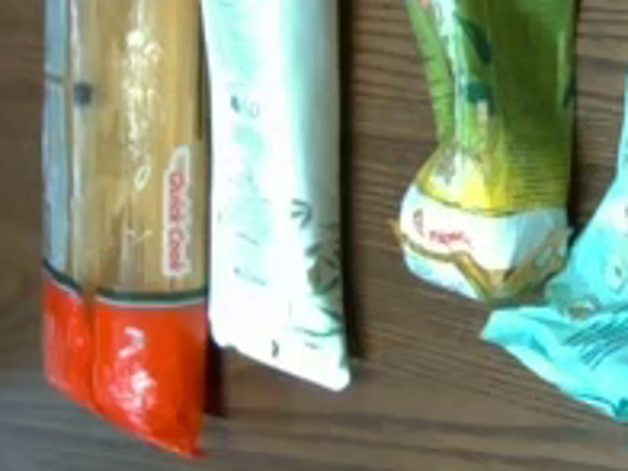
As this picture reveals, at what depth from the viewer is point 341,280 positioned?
1.334ft

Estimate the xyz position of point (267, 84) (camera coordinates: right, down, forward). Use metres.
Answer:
(-0.014, -0.052, 0.369)

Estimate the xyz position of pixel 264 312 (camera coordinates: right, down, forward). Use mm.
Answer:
(-16, 29, 411)

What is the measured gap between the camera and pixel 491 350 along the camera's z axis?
366 mm

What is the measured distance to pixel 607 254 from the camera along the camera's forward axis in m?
0.312

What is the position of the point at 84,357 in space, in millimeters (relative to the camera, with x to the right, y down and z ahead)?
(-86, 48, 448)

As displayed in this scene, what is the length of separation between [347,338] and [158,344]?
0.076 metres

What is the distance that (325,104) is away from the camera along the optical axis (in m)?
0.376

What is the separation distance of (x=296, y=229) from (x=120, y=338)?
0.319 feet

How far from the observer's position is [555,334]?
313mm

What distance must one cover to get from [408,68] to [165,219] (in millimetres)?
115

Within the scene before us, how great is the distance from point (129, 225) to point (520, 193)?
0.585 ft

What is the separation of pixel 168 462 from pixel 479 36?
0.893 feet

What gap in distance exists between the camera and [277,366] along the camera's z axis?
0.421 meters

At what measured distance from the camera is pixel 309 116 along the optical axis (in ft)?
1.224

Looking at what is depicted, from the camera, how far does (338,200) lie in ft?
1.276

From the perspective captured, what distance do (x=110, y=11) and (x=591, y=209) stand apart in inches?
7.75

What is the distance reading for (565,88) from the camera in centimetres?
32.5
